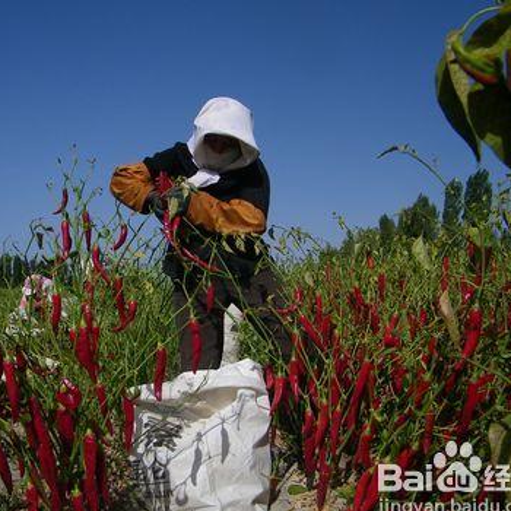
Operator: For the log: distance between the dark trousers at pixel 213,320 and the person at pixel 212,228? A rough figure will do. Use a full sentence.
Robot: Measured point to point, the dark trousers at pixel 213,320 and the person at pixel 212,228 are 0.4 m apart.
Operator: Check whether the dark trousers measures more than 0.9 m from side to side. Write 1 for yes and 0 for no.
Robot: 0
Operator: Estimate the camera's range to the person. A rough figure will do. Use a full sentence.
Robot: Relative to the camera, the person sits at a depth of 3.5 m.
Operator: How far is the dark trousers from where the picture was taken? A rough figure will do. Use a full sentence.
Robot: Seen from the camera, the dark trousers lie at a depth of 3.6 m.
